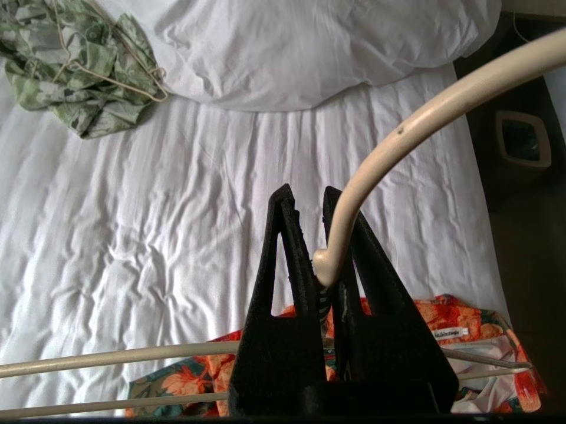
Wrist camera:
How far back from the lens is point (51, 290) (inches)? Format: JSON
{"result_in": 24.4}
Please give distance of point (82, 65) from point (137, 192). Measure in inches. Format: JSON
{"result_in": 11.8}
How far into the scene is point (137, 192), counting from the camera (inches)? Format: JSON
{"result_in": 28.1}
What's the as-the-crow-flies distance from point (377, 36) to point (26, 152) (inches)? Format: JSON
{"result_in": 28.3}
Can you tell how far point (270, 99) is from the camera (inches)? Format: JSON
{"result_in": 31.0}
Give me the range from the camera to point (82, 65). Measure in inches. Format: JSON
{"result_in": 30.4}
